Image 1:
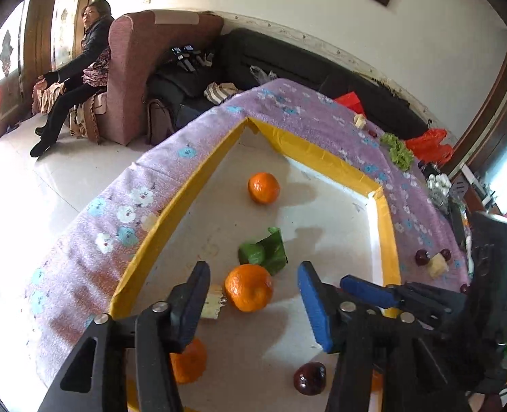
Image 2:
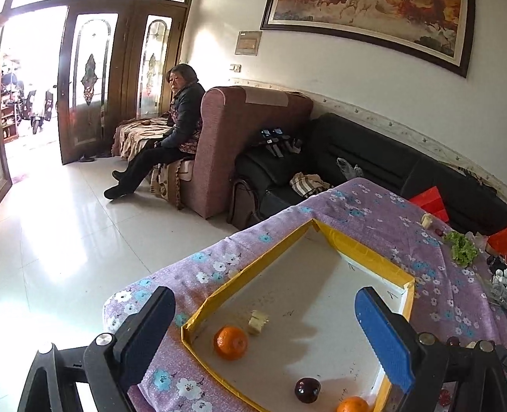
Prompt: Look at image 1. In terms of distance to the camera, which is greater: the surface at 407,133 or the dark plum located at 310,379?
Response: The surface at 407,133

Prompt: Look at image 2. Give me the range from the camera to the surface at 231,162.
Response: 1.481 m

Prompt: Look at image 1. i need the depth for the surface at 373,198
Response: 0.281 m

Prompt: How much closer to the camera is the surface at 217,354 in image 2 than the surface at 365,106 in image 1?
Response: 1.012 m

